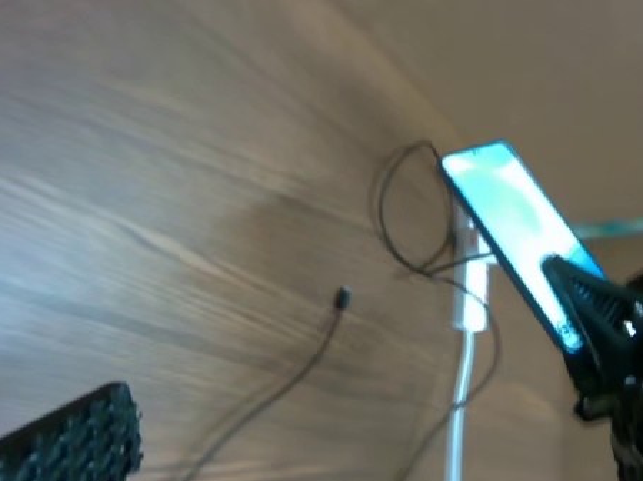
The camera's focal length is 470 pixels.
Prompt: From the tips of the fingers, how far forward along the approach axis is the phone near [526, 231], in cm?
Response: about 22.7 centimeters

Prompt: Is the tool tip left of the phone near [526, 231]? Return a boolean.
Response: true

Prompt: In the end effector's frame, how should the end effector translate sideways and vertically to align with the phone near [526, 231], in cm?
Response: right: 11.4 centimeters / down: 6.2 centimeters

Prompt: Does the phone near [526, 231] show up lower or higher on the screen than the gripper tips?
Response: higher

